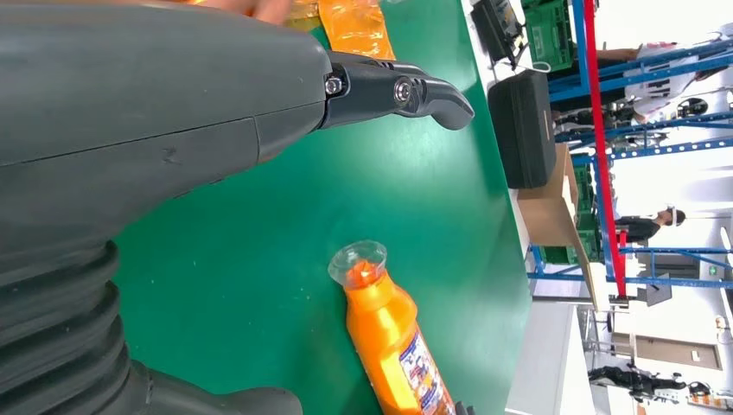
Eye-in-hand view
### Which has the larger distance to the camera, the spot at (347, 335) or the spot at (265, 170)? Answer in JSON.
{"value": "spot at (347, 335)"}

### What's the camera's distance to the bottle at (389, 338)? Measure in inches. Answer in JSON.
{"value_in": 14.9}

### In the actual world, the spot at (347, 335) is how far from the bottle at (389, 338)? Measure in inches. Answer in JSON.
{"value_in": 2.1}

